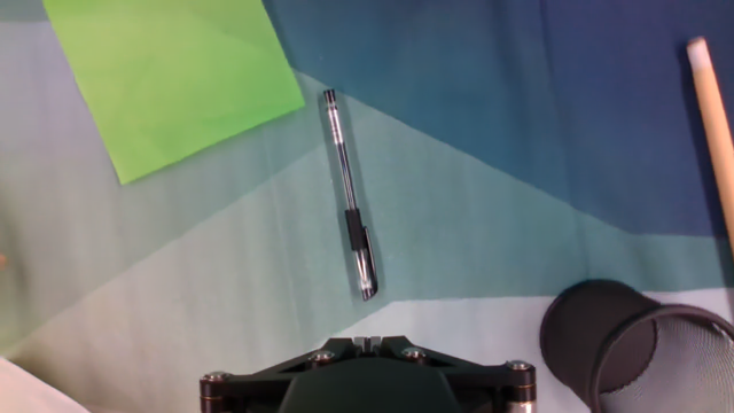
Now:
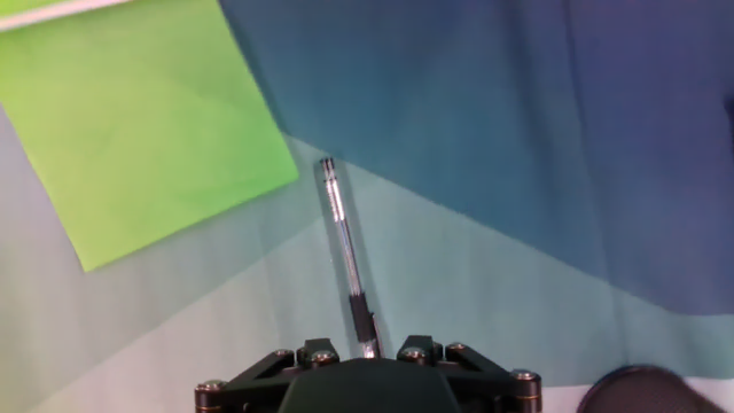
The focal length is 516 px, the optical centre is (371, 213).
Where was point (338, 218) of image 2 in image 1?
[338, 141]
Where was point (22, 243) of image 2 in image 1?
[68, 159]
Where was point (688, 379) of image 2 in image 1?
[643, 292]
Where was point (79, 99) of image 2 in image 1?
[122, 36]
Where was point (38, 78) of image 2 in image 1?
[88, 18]
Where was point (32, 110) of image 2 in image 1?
[82, 45]
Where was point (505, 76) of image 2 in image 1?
[482, 23]
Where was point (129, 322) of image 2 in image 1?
[156, 229]
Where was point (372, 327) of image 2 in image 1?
[364, 238]
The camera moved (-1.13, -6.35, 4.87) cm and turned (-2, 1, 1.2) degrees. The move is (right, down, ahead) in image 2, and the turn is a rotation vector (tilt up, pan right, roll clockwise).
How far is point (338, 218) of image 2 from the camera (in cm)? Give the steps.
Match in image 1: (338, 141)
Lens distortion: small
With the camera's turn undone = (338, 141) rotated by (2, -1, -1.2) degrees = (327, 123)
Disparity in y = 123 - 218 = -95 px
Pixels from centre = 123 - 213 = -90 px
Depth = (focal length · move down - pixels from centre · move ahead) / disparity = (516 · (-6.35) - (-90) · 4.87) / (-95) = (-3276.6 - (-438.3)) / (-95) = -2838.3 / (-95) = 29.9 cm
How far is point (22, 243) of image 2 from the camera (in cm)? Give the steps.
Match in image 1: (68, 159)
Lens distortion: small
With the camera's turn undone = (68, 159) rotated by (2, -1, -1.2) degrees = (53, 147)
Disparity in y = 147 - 243 = -96 px
Pixels from centre = 147 - 213 = -66 px
Depth = (focal length · move down - pixels from centre · move ahead) / disparity = (516 · (-6.35) - (-66) · 4.87) / (-96) = (-3276.6 - (-321.42)) / (-96) = -2955.18 / (-96) = 30.8 cm
